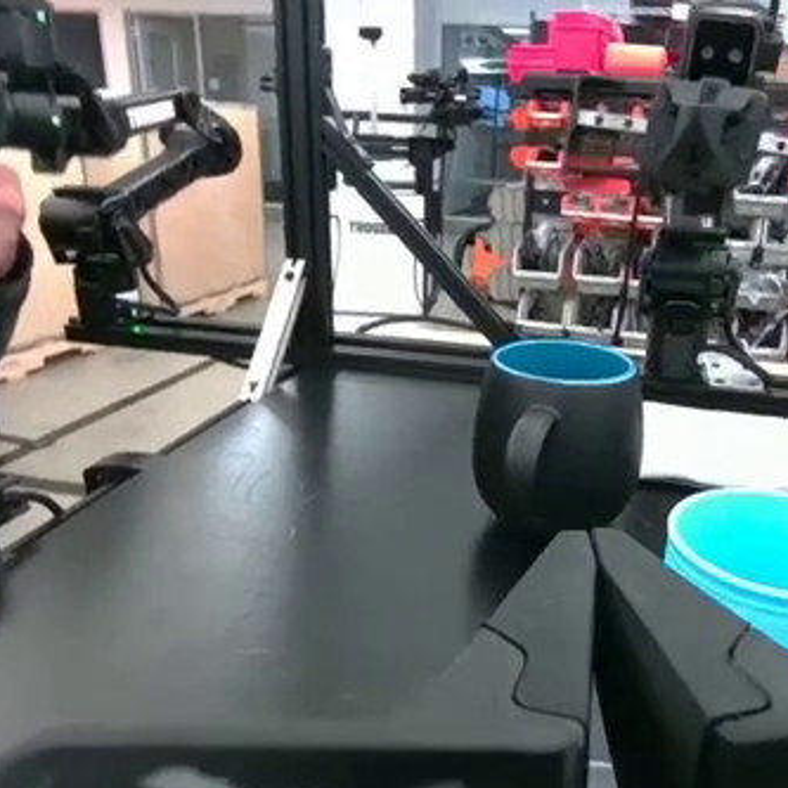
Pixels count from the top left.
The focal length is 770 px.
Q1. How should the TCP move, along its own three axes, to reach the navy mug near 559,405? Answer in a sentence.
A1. Move the gripper 1.6 centimeters right, 8.0 centimeters down and 30.4 centimeters forward.

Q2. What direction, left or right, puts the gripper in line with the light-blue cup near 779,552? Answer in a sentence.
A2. To center on the light-blue cup near 779,552, the arm must translate right.

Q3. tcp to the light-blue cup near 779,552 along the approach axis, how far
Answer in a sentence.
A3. Projected onto the approach axis, the distance from the fingertips to the light-blue cup near 779,552 comes to 20.0 centimeters.

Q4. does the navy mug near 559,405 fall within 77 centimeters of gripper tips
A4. Yep.

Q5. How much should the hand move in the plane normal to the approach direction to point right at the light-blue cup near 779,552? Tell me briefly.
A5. Shift 10.7 centimeters right and 11.3 centimeters down.

